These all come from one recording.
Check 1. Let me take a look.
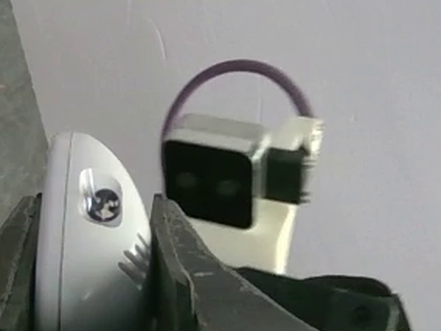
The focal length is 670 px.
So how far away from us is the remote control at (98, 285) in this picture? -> 0.112 meters
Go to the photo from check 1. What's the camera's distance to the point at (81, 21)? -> 0.898 meters
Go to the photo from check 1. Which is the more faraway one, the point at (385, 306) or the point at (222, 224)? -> the point at (222, 224)
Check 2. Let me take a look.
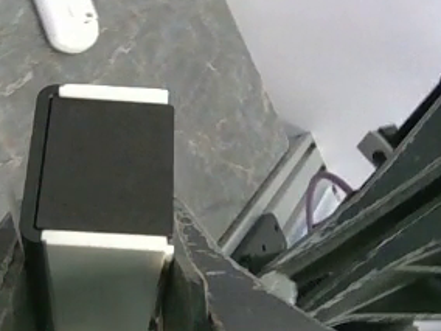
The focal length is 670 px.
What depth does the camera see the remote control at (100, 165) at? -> 0.100 meters
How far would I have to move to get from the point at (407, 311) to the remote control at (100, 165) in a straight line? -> 0.149 meters
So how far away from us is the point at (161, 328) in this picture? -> 0.117 meters
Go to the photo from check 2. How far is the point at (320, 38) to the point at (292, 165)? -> 0.150 meters
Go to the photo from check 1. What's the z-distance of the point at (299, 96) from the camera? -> 0.835 meters
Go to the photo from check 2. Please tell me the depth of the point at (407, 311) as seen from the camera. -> 0.221 meters
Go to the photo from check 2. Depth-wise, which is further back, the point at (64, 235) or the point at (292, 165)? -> the point at (292, 165)
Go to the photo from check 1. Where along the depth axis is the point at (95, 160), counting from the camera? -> 0.125 meters
